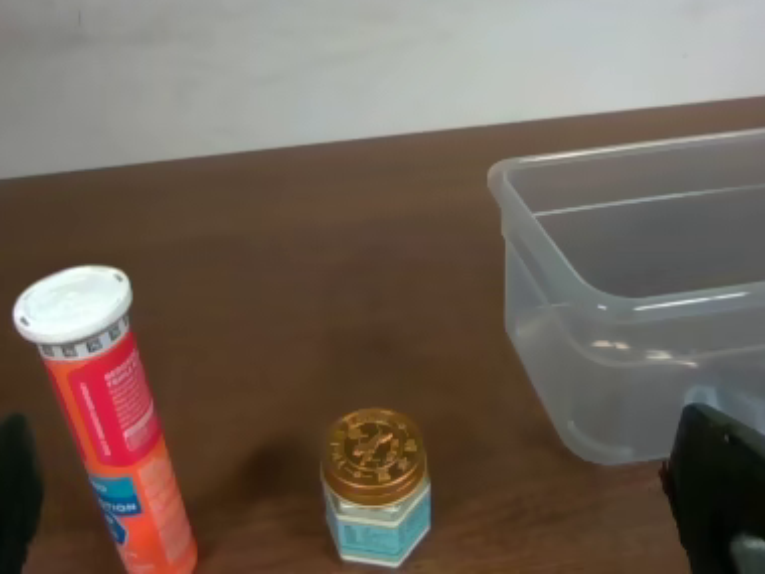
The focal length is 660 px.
Prompt: For someone being photographed and looking back at this camera, is the white cap at x=77, y=305 on their left or right?
Response: right

Prompt: The white cap at x=77, y=305 gets reached by a sideways scan starting at the image centre if the scan goes which way, left or right?
Response: left

